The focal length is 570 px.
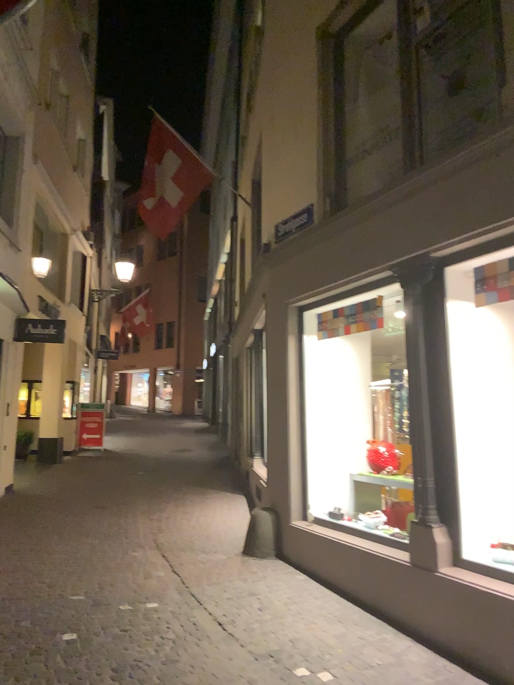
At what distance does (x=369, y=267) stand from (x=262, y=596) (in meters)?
2.87

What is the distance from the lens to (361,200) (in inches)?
193

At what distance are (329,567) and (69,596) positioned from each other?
2144 millimetres

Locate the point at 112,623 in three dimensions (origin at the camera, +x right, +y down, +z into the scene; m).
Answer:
(-1.01, 2.03, 4.01)

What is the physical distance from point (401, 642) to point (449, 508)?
976 millimetres

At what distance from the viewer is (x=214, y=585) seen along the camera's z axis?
15.9ft

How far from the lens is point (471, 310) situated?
172 inches

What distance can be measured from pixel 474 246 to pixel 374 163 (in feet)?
4.65

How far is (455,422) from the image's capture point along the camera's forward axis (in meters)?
4.28

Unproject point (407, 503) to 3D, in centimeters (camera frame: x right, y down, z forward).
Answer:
(130, 145, 492)

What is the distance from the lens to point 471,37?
4.04 metres

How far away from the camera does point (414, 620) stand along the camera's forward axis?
4.04 m

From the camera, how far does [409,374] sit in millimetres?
4422

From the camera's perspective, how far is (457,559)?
13.2 ft

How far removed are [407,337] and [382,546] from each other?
1.68 meters

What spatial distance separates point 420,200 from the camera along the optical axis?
4277 millimetres

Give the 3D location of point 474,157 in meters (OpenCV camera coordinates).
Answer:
(1.45, -1.18, 3.78)
